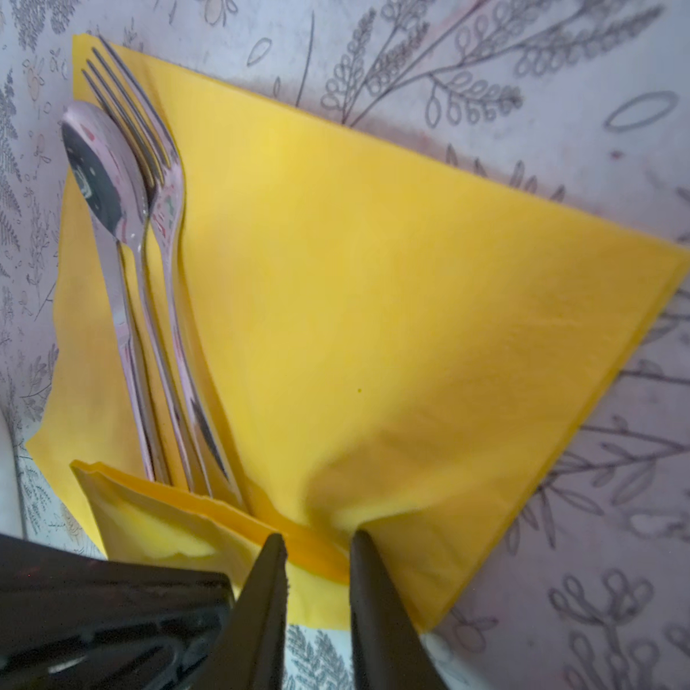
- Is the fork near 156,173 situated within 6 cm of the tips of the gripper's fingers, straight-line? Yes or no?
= no
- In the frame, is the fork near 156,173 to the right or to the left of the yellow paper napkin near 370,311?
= left
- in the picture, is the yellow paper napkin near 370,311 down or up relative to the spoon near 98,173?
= down
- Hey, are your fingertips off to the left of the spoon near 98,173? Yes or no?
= no
